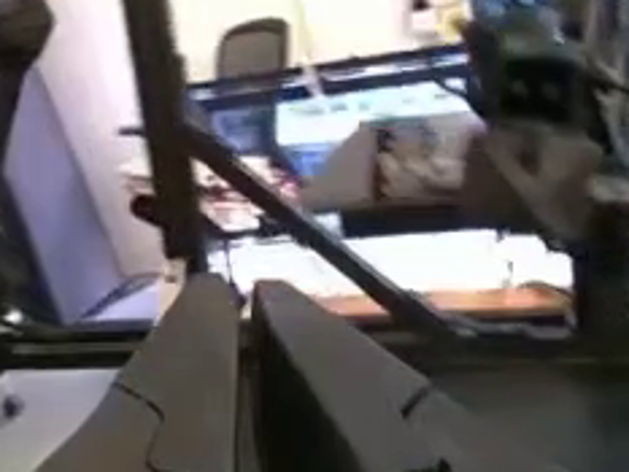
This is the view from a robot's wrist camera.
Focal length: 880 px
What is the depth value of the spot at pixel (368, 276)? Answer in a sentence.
The scene depth at the spot at pixel (368, 276) is 800 millimetres.
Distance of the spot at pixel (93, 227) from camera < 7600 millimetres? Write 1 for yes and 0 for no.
1
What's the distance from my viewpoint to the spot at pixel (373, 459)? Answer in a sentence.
Measured from the camera, the spot at pixel (373, 459) is 67 millimetres away.
